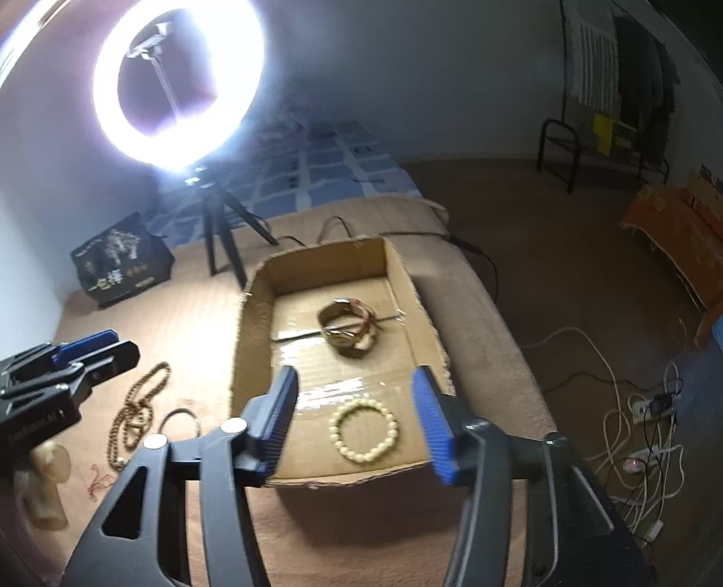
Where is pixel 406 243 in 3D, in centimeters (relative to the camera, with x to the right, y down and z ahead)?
(8.1, -9.0, 43.2)

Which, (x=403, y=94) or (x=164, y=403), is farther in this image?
(x=403, y=94)

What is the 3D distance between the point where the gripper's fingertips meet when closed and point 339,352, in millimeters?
174

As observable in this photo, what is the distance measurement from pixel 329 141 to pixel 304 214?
670 mm

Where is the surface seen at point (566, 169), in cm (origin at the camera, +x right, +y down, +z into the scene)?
(142.3, -88.6, 132.5)

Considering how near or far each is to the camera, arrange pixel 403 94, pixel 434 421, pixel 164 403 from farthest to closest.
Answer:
1. pixel 403 94
2. pixel 164 403
3. pixel 434 421

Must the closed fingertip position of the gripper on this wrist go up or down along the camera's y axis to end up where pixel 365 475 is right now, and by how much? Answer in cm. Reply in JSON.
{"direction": "down", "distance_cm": 8.5}

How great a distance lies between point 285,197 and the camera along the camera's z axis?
0.652 metres

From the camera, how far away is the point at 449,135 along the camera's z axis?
54.86 inches

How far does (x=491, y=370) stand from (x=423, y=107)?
1.551 m

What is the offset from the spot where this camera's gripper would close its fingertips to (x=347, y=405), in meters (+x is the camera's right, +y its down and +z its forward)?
(-0.009, 0.062, 0.119)

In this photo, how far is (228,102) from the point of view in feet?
0.769

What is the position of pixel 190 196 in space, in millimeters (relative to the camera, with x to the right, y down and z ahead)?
(-603, -380, 833)

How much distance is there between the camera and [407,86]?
117.5 centimetres

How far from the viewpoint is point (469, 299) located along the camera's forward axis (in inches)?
13.39

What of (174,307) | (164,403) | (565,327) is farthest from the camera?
(565,327)

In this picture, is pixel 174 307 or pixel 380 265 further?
pixel 174 307

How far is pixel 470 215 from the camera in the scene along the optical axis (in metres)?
1.060

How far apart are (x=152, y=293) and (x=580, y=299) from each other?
3.792 ft

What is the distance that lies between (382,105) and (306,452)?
1.603 metres

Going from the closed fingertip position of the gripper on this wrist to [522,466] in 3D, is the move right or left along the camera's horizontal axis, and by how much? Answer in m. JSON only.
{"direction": "right", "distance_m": 0.047}

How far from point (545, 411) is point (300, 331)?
0.962 feet

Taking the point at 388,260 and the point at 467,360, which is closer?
the point at 467,360

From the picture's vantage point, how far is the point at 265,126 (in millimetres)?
883

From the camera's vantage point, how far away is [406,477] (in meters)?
0.204

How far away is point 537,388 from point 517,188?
4.408ft

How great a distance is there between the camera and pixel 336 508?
0.192 m
